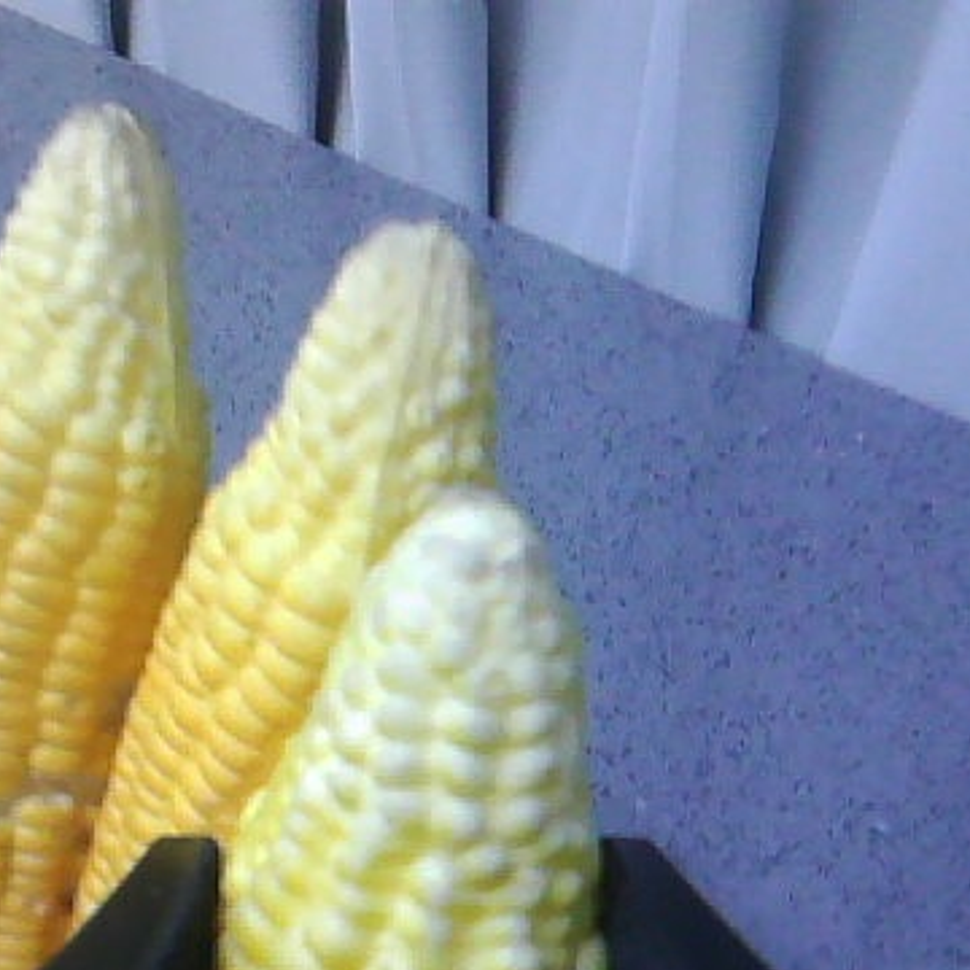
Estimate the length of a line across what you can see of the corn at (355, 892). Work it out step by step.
Real size ~ 3.0 cm
Opposite edges: (223, 885), (597, 907)
Size in the image = sqrt((597 - 223)**2 + (907 - 885)**2) = 375 px
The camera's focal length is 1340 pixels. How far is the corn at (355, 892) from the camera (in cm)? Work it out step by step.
Distance = focal length * real size / size in the image = 1340 * 3.0 / 375 = 10.7 cm
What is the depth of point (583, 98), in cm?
49.1
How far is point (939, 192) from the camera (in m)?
0.41
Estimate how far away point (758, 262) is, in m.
0.48
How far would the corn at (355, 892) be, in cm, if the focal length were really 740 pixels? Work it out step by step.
Distance = focal length * real size / size in the image = 740 * 3.0 / 375 = 5.9 cm
